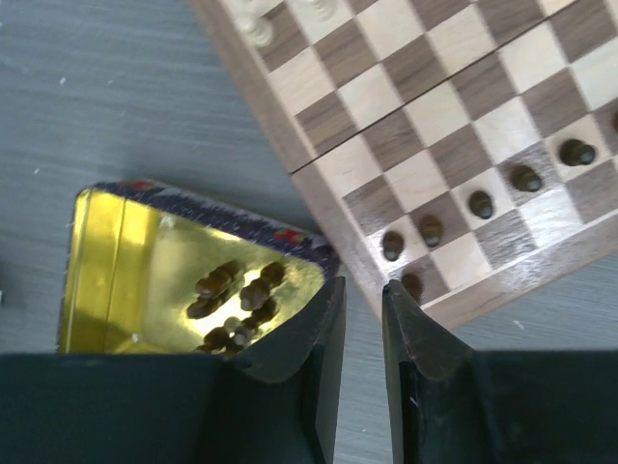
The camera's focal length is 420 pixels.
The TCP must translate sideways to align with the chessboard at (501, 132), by 0.08m to the right.
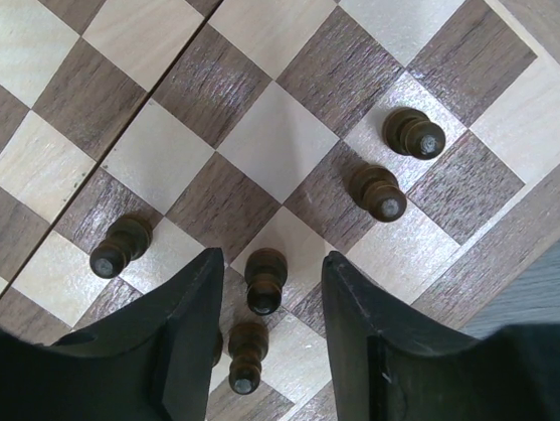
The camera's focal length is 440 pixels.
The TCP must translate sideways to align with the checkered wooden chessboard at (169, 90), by 0.03m to the left.
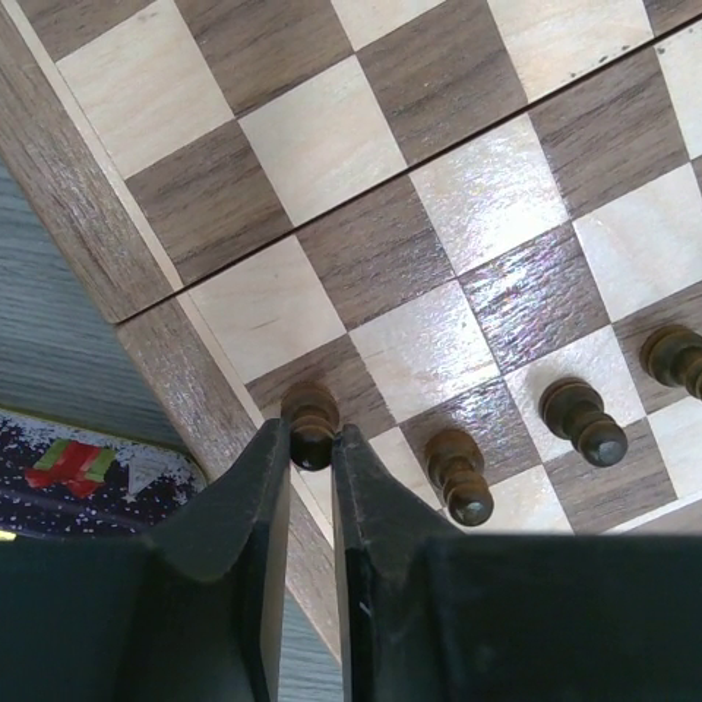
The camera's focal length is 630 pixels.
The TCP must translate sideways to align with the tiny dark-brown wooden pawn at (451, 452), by 0.04m to the right.
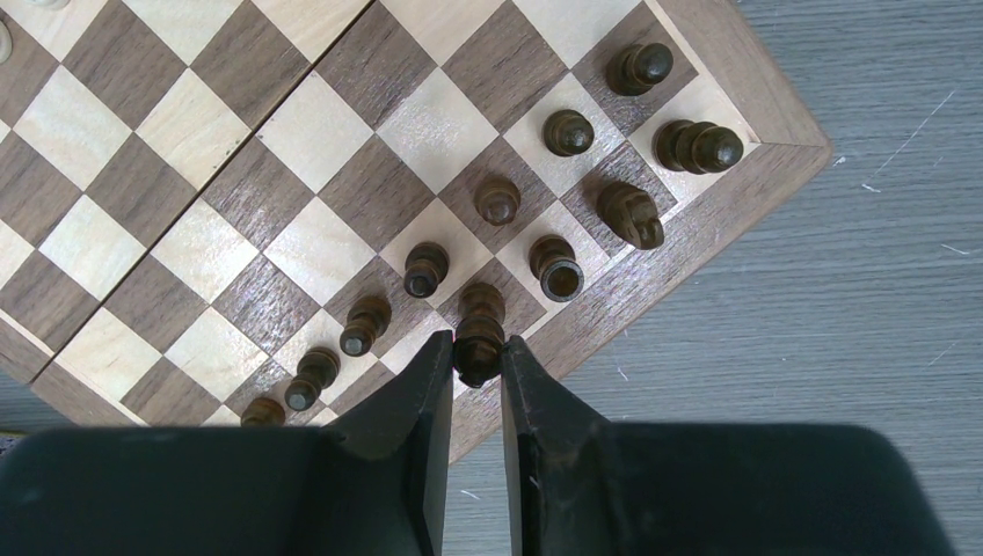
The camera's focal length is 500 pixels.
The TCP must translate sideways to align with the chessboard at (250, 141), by 0.08m to the left.
